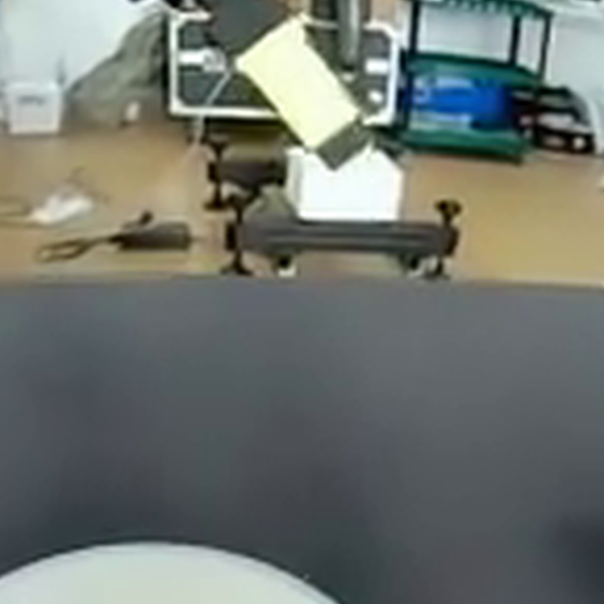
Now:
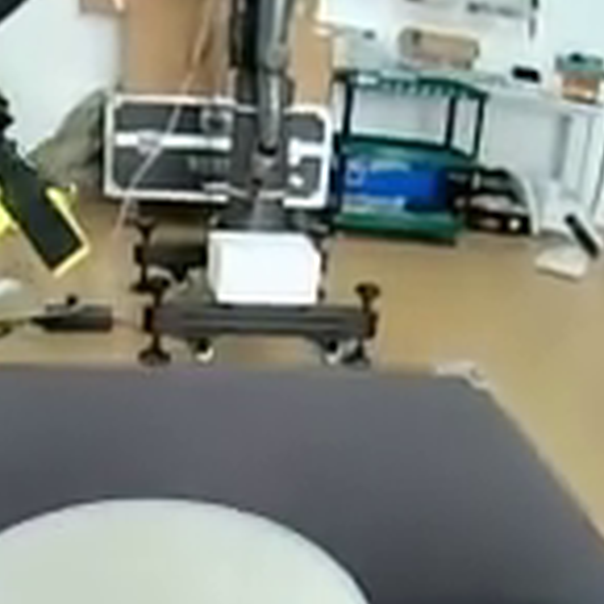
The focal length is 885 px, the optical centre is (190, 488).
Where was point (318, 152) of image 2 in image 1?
[386, 68]
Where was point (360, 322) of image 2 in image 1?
[441, 239]
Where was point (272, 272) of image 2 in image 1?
[353, 189]
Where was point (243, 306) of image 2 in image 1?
[324, 222]
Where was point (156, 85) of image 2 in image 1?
hidden
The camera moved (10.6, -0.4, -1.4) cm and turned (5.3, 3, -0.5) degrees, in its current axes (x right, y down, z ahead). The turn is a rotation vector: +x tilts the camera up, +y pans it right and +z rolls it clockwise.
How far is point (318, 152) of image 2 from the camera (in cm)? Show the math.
In image 1: (386, 68)
Lens distortion: too large to triangulate
Estimated depth ≈ 337.3 cm
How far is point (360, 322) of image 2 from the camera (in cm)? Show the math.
In image 1: (441, 239)
Lens distortion: too large to triangulate
Estimated depth ≈ 244.1 cm
